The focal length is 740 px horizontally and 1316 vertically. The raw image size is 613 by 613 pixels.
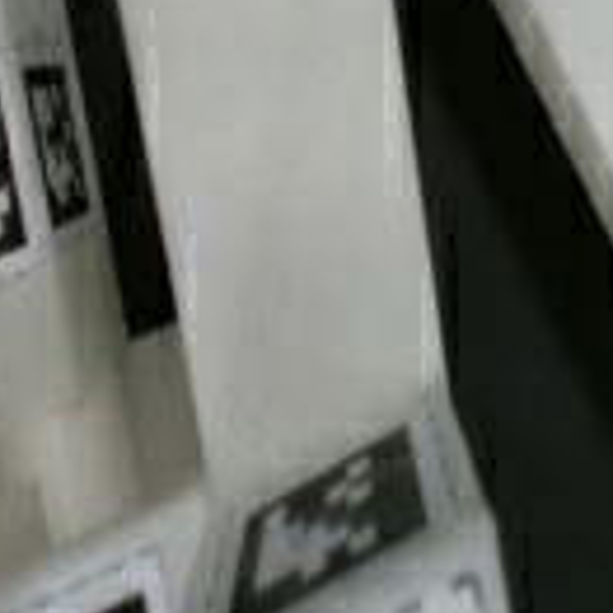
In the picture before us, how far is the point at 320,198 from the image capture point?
88 mm

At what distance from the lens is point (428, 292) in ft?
0.29

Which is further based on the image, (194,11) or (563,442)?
(563,442)

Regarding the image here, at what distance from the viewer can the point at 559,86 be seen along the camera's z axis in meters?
0.16

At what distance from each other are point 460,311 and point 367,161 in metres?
0.11

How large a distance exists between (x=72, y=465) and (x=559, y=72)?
0.12 meters

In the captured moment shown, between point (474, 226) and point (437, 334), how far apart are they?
0.10 m

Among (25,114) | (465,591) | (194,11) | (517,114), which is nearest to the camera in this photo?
(465,591)

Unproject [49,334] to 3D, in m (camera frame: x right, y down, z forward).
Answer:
(-0.056, 0.004, 0.167)

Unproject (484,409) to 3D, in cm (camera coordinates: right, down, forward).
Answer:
(4.7, 1.5, 19.2)

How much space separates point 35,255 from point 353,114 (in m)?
0.10

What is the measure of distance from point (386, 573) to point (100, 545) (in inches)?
1.88

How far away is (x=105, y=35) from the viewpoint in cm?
18.8

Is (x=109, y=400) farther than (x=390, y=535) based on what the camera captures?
Yes

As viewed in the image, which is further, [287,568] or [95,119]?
[95,119]

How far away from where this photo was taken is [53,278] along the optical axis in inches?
6.52

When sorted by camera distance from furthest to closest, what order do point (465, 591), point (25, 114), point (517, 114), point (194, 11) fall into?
1. point (517, 114)
2. point (25, 114)
3. point (194, 11)
4. point (465, 591)

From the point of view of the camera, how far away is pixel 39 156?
166 mm

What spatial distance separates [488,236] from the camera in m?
0.19

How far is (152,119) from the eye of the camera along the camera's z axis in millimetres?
87

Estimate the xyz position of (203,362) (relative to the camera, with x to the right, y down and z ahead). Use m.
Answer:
(-0.012, 0.004, 0.090)

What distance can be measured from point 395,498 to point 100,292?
0.13 meters

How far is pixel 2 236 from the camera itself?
0.17 metres
